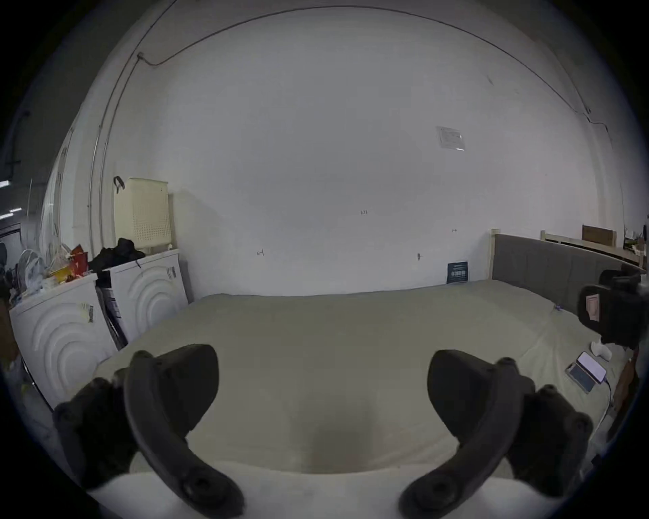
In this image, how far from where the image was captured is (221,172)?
1.052 metres

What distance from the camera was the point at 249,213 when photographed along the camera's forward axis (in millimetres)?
1093

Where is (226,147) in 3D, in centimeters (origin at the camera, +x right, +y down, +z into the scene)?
(-65.2, -74.9, 101.7)

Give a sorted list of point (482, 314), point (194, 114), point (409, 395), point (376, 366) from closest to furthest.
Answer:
point (409, 395)
point (376, 366)
point (482, 314)
point (194, 114)

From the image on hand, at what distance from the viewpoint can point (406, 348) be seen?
535mm

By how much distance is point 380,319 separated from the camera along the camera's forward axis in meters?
0.749

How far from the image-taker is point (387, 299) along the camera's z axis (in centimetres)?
93.9

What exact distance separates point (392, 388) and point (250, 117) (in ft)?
5.024

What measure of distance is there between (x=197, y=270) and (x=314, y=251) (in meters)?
0.865

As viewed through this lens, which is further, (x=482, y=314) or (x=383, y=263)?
(x=383, y=263)

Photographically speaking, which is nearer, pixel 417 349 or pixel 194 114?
pixel 417 349

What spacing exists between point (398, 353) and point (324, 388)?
0.251 m

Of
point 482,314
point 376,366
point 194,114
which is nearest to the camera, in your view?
point 376,366

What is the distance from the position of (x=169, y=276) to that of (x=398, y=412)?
4.343ft

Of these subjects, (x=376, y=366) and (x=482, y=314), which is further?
(x=482, y=314)

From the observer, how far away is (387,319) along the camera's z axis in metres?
0.738

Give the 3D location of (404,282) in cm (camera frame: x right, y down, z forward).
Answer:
(49.0, 13.9, 111.8)

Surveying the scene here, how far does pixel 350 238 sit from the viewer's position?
1.089 meters

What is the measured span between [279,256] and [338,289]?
406mm

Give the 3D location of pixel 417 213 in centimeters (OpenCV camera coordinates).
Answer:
(55.4, -27.9, 104.0)

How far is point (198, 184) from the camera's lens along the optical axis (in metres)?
1.073

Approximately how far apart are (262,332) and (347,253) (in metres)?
0.643

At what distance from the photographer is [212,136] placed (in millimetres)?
1003
